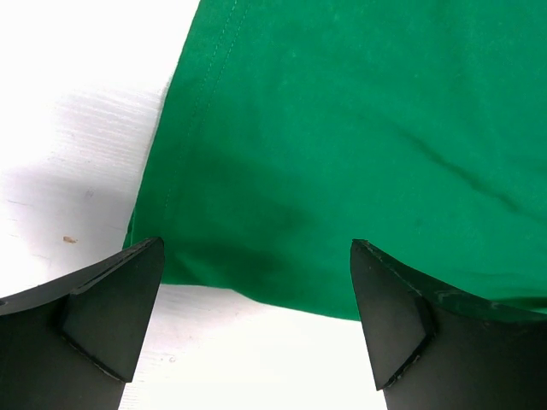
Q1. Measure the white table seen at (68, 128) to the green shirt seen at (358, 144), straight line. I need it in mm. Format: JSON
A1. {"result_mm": 148}

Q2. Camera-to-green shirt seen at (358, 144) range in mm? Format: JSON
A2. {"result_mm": 188}

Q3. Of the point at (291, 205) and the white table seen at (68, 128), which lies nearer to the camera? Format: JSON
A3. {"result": "white table seen at (68, 128)"}

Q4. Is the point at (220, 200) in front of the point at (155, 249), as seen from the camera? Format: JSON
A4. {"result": false}

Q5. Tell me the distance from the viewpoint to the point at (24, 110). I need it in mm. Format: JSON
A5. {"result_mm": 151}

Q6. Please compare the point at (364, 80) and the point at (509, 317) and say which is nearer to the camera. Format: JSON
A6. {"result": "point at (509, 317)"}

